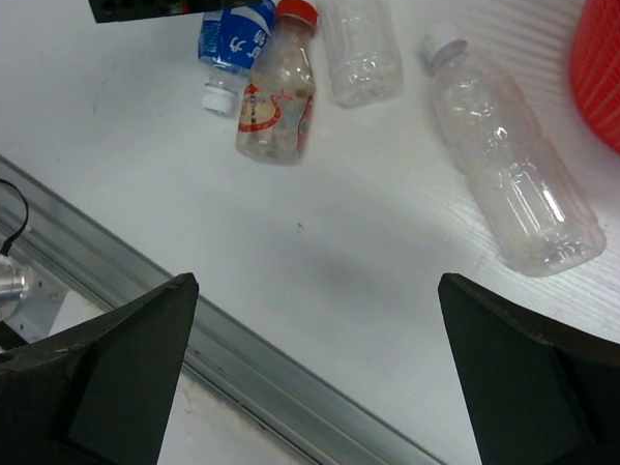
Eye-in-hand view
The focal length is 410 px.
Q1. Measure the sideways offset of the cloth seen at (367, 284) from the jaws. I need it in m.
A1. Not in view

